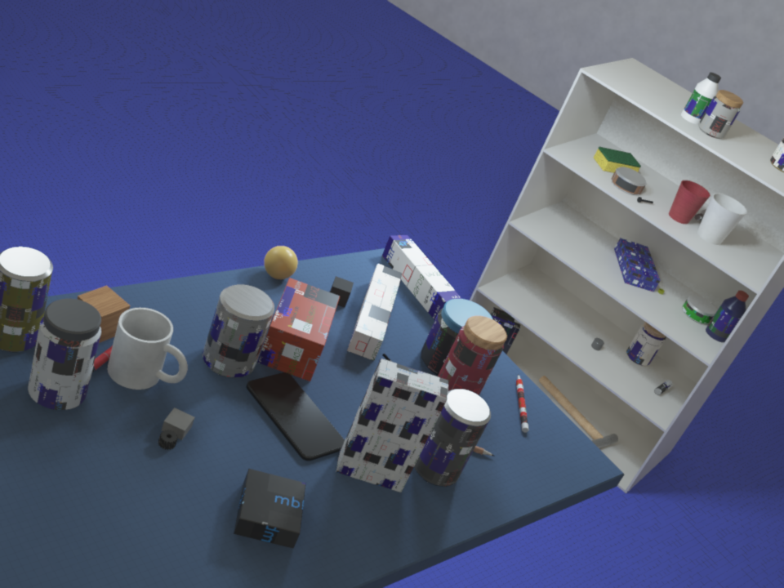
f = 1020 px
(1) How far would I have to move to get from the jar at (64, 354) to the block at (178, 423) in a straight line, in cm?
Solution: Around 17 centimeters.
(2) Please tell me the depth of the jar at (64, 354) as seen from the camera. (in cm)
Solution: Around 117 centimeters.
(3) How far is the phone at (296, 416) from where the picture was taken, in cm?
Solution: Around 135 centimeters.
(4) Could you figure out which of the box at (270, 509) and the spot at (651, 6) is farther away?
Solution: The spot at (651, 6).
(5) distance from camera to the block at (178, 423), in cm?
Solution: Around 125 centimeters.
(6) From where this photo was taken, how far away is the spot at (213, 218), in cm?
Solution: Around 314 centimeters.
